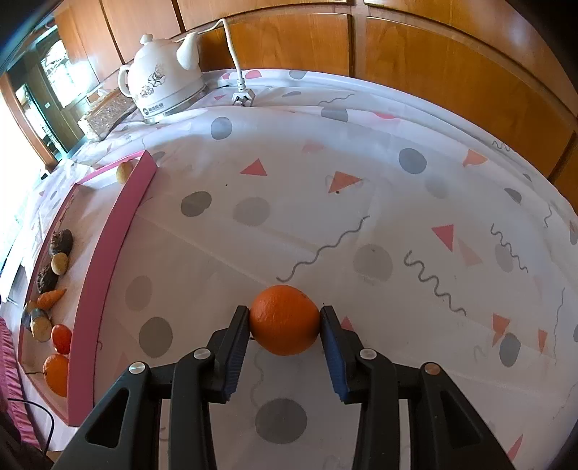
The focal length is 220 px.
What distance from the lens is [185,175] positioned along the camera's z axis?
0.208 meters

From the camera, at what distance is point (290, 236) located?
163mm

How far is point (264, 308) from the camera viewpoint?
10.8 centimetres

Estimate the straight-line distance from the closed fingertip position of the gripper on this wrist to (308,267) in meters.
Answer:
0.037

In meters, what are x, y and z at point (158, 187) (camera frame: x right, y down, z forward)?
(-0.136, -0.071, 0.207)

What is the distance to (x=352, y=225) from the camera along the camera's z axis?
0.163 meters

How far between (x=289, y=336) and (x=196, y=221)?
12.6 centimetres

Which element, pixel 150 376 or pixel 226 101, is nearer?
pixel 150 376

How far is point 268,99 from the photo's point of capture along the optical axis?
28.2 centimetres

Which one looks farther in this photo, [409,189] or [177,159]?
[177,159]

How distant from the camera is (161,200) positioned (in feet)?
0.640

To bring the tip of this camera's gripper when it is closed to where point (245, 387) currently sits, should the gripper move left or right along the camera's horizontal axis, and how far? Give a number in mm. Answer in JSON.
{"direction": "left", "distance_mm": 24}

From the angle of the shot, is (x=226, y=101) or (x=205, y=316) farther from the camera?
(x=226, y=101)

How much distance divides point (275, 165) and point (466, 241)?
0.190 meters

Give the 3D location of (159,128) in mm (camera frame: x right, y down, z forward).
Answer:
(-201, -201, 276)

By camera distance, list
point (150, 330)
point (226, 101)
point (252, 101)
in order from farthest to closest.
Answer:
point (226, 101), point (252, 101), point (150, 330)

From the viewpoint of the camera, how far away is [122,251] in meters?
0.172

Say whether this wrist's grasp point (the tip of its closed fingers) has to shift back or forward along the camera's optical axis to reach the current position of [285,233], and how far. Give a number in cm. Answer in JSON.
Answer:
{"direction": "forward", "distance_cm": 3.5}

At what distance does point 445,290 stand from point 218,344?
0.507ft

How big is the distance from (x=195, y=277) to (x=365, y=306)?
119 millimetres

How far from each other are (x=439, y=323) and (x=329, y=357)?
92mm

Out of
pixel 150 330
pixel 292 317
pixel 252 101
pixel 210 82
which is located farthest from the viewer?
pixel 210 82

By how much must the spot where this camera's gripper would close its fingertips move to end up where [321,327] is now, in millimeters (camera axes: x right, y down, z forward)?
(18, 2, -20)

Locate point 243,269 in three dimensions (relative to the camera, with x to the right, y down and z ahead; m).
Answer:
(-0.028, 0.012, 0.153)

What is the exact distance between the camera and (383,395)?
2.12 inches

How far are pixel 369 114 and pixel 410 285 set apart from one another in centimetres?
17.5

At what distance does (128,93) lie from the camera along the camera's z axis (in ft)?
1.021
